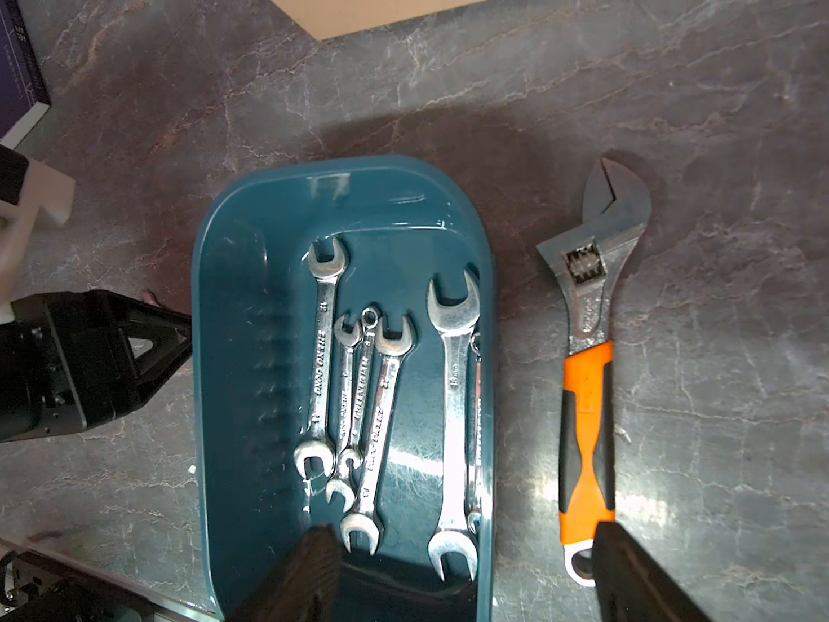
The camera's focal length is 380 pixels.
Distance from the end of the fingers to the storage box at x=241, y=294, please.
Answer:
19.9 cm.
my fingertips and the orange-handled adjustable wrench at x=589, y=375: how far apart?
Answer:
11.8 cm.
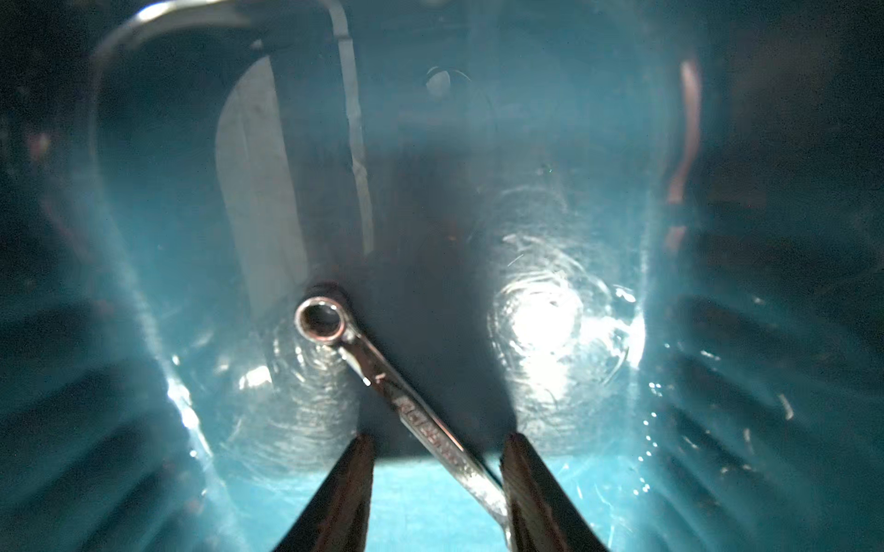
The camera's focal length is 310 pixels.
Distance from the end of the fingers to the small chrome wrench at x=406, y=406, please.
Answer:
1.8 cm.
